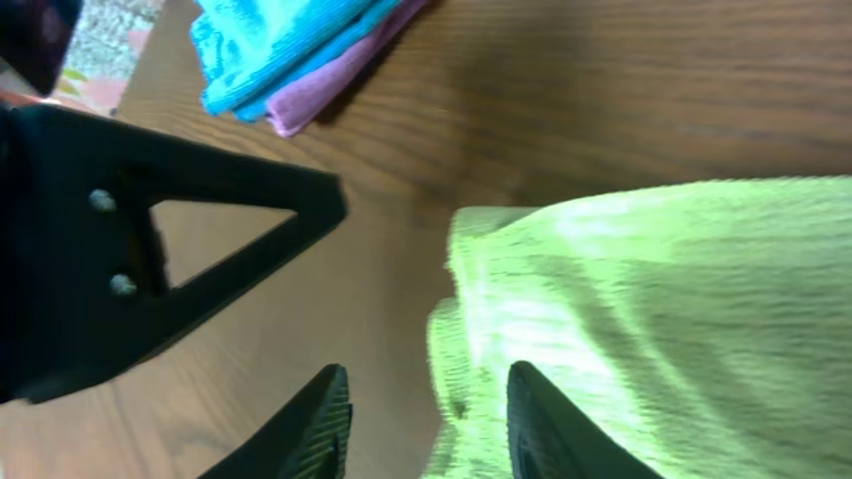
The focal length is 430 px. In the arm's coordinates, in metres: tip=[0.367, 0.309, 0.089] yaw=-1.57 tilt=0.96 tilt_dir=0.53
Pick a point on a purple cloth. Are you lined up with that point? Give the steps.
Purple cloth: pixel (300, 100)
Spot straight below the gripper: (567, 397)
Gap right in the picture: about -0.140 m
Gap up in the picture: about 0.178 m
Picture right, in the arm's axes = (cos(yaw), sin(yaw)) = (cos(-1.57), sin(-1.57)) = (0.001, -1.000)
Picture up, in the arm's axes = (-sin(yaw), cos(yaw)) = (1.000, 0.001)
Move = gap right * picture right + gap up * picture up = -0.140 * (0.001, -1.000) + 0.178 * (1.000, 0.001) = (0.178, 0.140) m
Goal = tip + move = (0.367, 0.309) + (0.178, 0.140) = (0.545, 0.449) m
Length of the move = sqrt(0.178^2 + 0.140^2) = 0.226 m
Lined up (within 0.02 m)? 0.226 >= 0.02, so no
